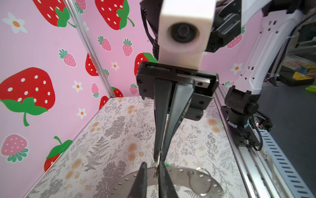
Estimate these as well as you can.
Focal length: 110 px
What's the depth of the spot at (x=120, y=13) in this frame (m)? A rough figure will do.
The camera is separated from the spot at (x=120, y=13) by 0.58 m.

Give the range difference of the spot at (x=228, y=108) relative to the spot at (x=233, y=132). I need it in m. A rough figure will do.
In this image, the spot at (x=228, y=108) is behind the spot at (x=233, y=132) by roughly 0.09 m.

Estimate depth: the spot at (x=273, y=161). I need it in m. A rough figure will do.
The distance from the camera to the spot at (x=273, y=161) is 0.33 m.

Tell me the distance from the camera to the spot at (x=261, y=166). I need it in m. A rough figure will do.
The spot at (x=261, y=166) appears at a camera distance of 0.32 m.

